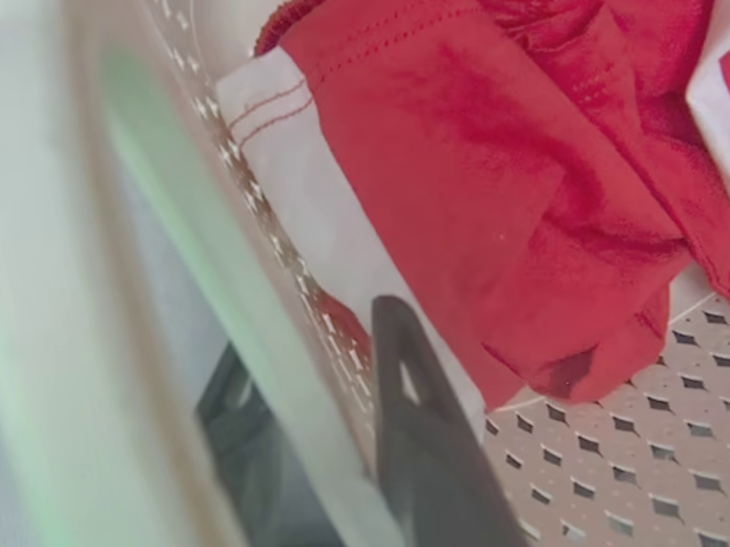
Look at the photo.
From where this photo was taken, how far away is the spot at pixel (321, 160)? Report lengths in mm.
215 mm
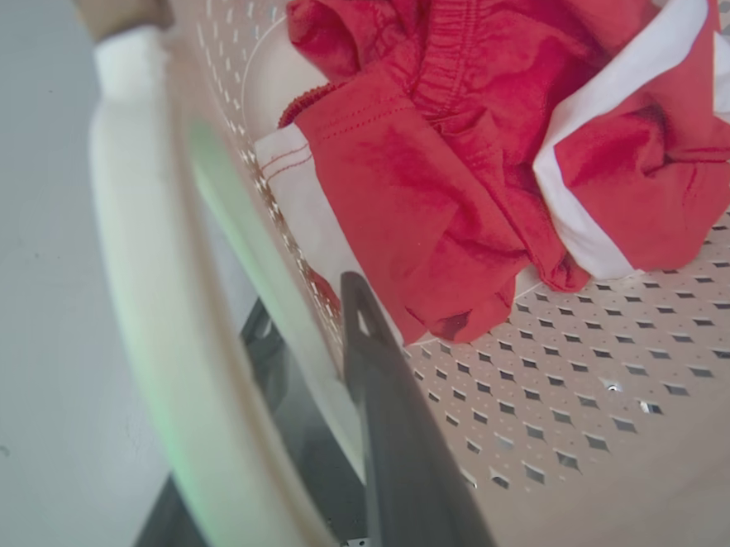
From where this photo was taken, how far away is the spot at pixel (632, 99)? Report lengths in mm.
193 mm
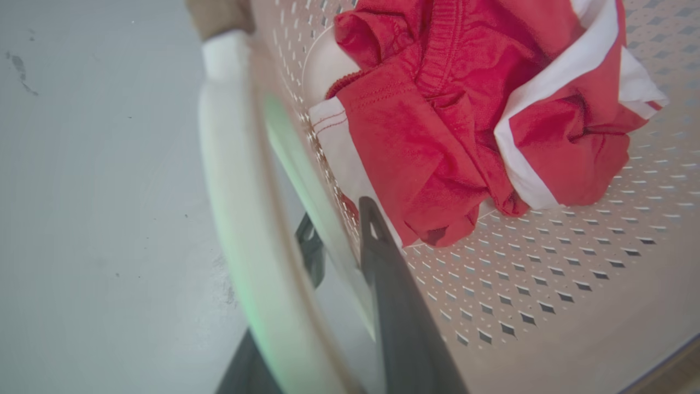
From where this photo was taken, how far away is the spot at pixel (593, 58)? Report lengths in mm.
164 mm
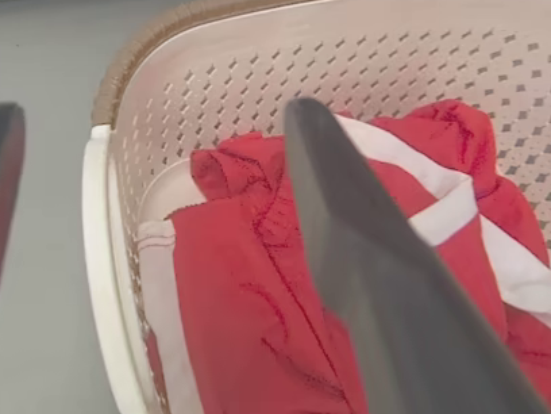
From where this photo was taken, how far away is the spot at pixel (215, 286)? Report lengths in mm.
377 mm
